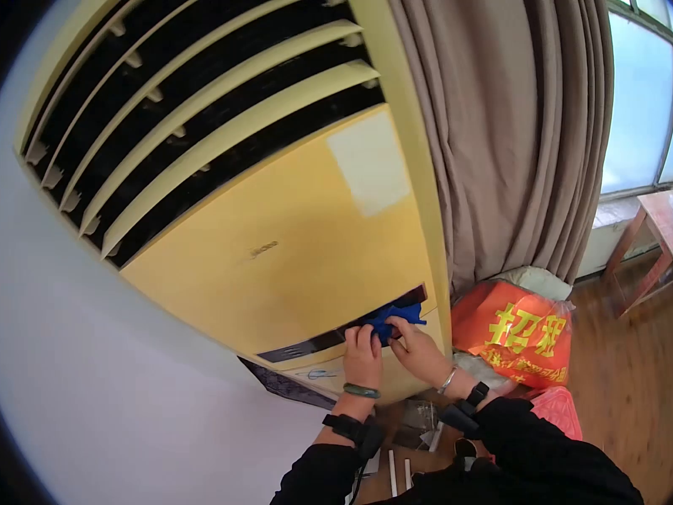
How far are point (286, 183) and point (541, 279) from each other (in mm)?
1095

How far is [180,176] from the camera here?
0.217m

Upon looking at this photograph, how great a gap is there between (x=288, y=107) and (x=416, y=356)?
1.350 feet

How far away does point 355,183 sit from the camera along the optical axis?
0.263 metres

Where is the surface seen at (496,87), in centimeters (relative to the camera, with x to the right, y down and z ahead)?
(36.3, -38.8, 42.5)

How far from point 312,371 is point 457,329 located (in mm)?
553

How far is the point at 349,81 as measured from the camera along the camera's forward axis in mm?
190

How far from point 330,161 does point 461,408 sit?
0.394m

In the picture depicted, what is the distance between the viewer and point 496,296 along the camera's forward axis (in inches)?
29.19

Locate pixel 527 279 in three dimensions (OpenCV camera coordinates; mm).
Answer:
(755, 111, 822)

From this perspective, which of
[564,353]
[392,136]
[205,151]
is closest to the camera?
[205,151]

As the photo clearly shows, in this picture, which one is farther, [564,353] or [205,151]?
[564,353]

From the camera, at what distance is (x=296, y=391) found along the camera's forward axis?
0.786m

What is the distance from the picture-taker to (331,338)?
1.619ft

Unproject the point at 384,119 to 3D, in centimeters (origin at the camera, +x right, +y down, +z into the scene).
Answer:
(4.4, -12.8, 22.2)

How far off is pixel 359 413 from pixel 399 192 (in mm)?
346

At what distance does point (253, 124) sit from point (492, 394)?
49.8 cm

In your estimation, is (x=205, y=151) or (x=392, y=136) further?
(x=392, y=136)

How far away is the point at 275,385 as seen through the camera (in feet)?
2.379

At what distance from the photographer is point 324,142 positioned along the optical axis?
0.224 meters

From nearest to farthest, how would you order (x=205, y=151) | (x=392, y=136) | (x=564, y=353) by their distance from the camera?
1. (x=205, y=151)
2. (x=392, y=136)
3. (x=564, y=353)

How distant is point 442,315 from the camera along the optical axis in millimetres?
641
